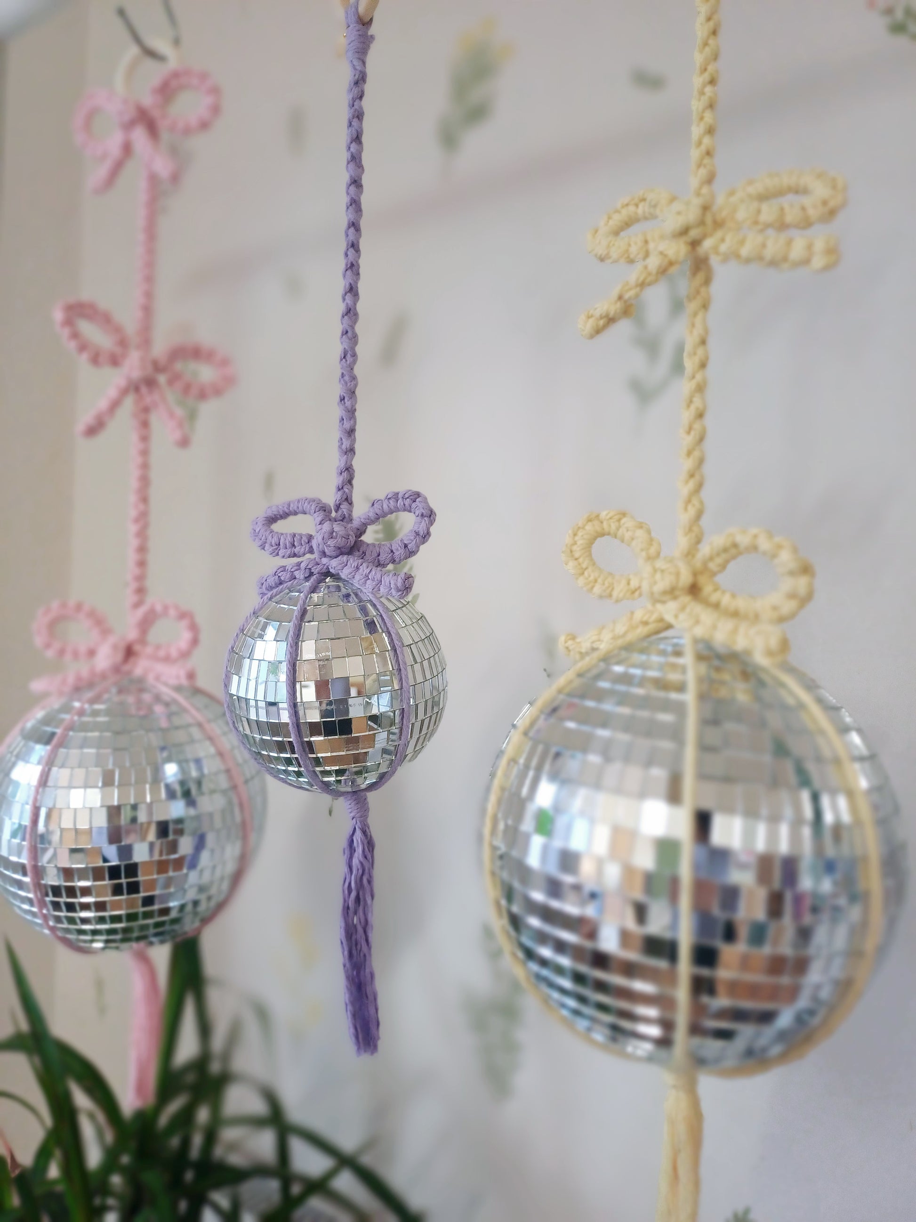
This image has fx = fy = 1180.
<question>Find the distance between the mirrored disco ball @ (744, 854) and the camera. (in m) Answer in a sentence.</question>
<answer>The mirrored disco ball @ (744, 854) has a depth from the camera of 0.280 metres.</answer>
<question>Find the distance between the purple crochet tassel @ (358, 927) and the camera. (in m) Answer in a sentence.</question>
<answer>The purple crochet tassel @ (358, 927) has a depth from the camera of 0.376 metres.</answer>
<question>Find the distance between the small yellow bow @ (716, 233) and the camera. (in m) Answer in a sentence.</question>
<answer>The small yellow bow @ (716, 233) has a depth from the camera of 0.314 metres.</answer>
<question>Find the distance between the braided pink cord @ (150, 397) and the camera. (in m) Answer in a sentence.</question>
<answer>The braided pink cord @ (150, 397) has a depth from the camera of 0.466 metres.</answer>
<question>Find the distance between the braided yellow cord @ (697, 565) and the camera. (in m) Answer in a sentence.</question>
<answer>The braided yellow cord @ (697, 565) has a depth from the camera of 0.322 metres.</answer>
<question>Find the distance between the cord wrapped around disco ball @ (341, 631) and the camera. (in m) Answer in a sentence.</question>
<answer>The cord wrapped around disco ball @ (341, 631) has a depth from the camera of 0.352 metres.</answer>
